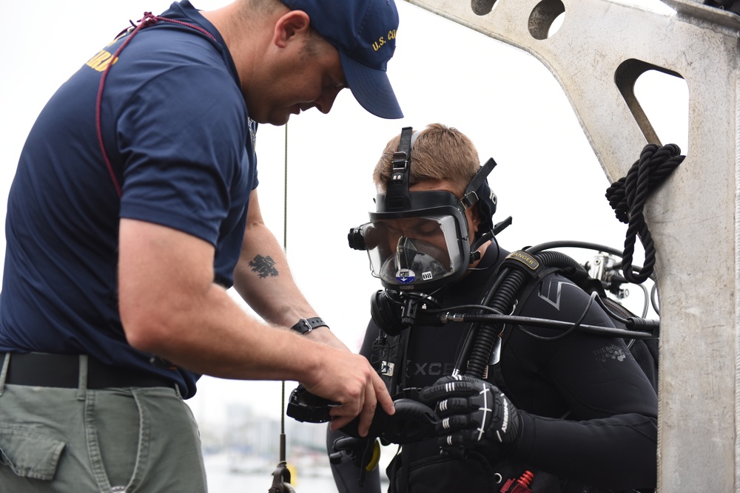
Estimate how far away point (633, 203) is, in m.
1.458
